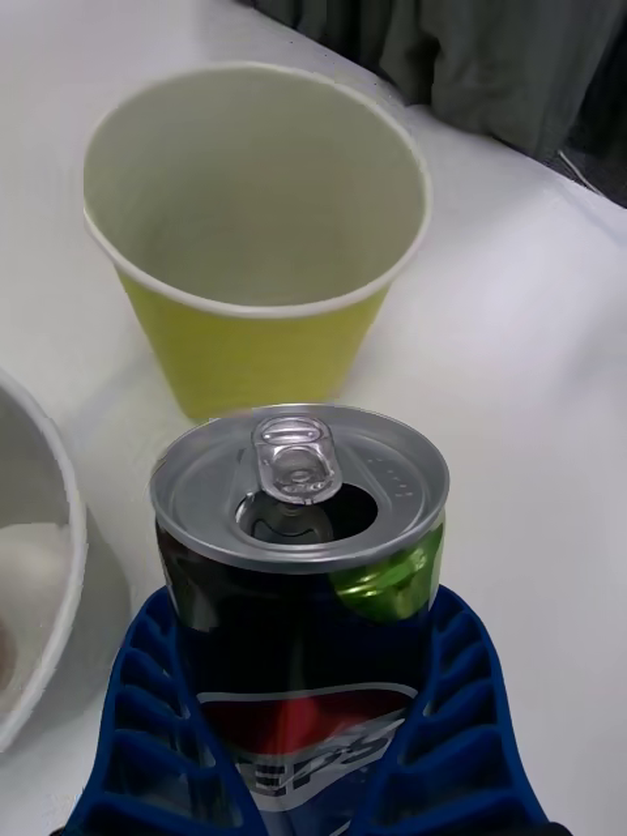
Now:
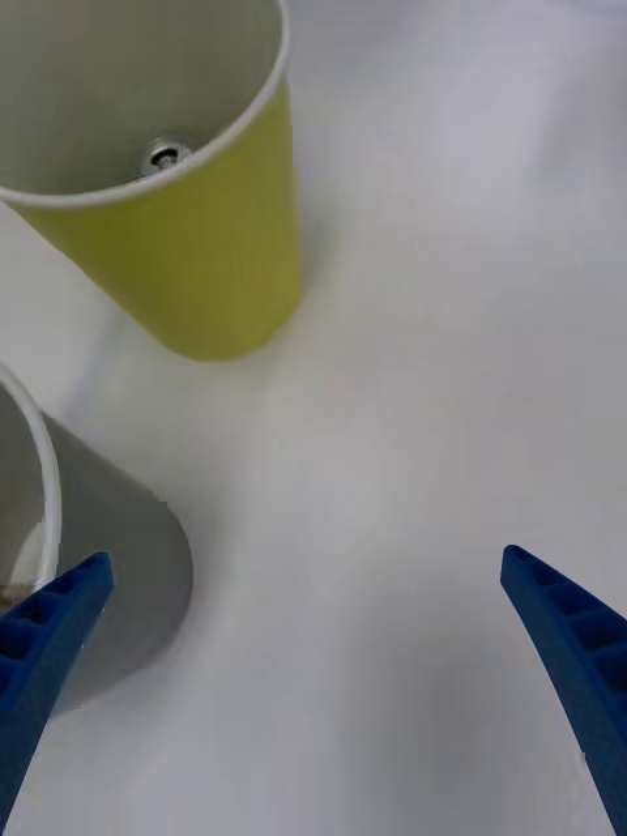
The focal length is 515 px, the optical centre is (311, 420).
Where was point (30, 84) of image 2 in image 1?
[167, 145]
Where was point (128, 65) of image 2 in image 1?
[258, 159]
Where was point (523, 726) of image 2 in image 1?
out of view
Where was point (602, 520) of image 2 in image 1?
[528, 724]
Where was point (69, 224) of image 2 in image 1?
[170, 307]
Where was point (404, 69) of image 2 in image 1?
[476, 236]
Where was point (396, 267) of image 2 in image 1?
[416, 411]
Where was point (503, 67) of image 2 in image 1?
[558, 271]
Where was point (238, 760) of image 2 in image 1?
out of view
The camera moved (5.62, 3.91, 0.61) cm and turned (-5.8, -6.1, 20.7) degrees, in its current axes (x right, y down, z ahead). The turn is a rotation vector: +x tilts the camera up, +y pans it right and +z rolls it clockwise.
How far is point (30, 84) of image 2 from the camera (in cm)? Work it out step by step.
In image 1: (167, 145)
Lens distortion: small
With the camera's turn undone = (167, 145) rotated by (5.8, 6.1, -20.7) degrees = (119, 148)
Parallax in x = 119 - 30 = 89 px
Pixels from centre = 119 - 311 = -192 px
Depth = (focal length * move right - pixels from centre * move ahead) / parallax = (515 * 5.62 - (-192) * 0.61) / 89 = (2894.3 - (-117.12)) / 89 = 3011.42 / 89 = 33.8 cm
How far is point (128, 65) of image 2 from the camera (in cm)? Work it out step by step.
In image 1: (258, 159)
Lens distortion: small
With the camera's turn undone = (258, 159) rotated by (5.8, 6.1, -20.7) degrees = (209, 124)
Parallax in x = 209 - 128 = 81 px
Pixels from centre = 209 - 311 = -102 px
Depth = (focal length * move right - pixels from centre * move ahead) / parallax = (515 * 5.62 - (-102) * 0.61) / 81 = (2894.3 - (-62.22)) / 81 = 2956.52 / 81 = 36.5 cm
